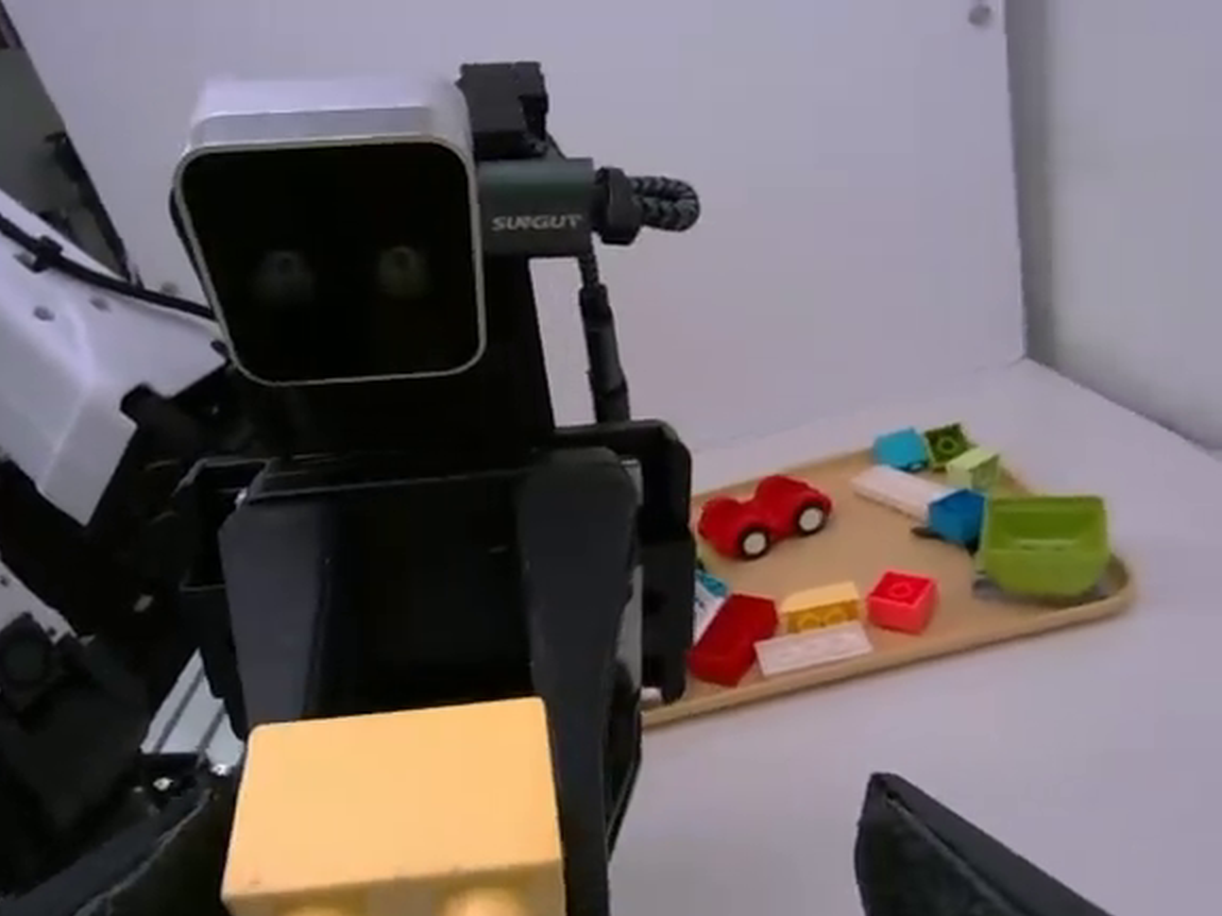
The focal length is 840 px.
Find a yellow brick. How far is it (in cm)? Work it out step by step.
Pixel: (396, 798)
Endpoints: (228, 859), (562, 859)
Size in the image = 562 - 228 = 334 px
Actual size ~ 3.2 cm
Depth = focal length * actual size / size in the image = 840 * 3.2 / 334 = 8.0 cm
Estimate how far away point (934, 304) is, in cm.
78.1
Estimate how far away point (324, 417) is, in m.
0.152
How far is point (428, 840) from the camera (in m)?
0.080
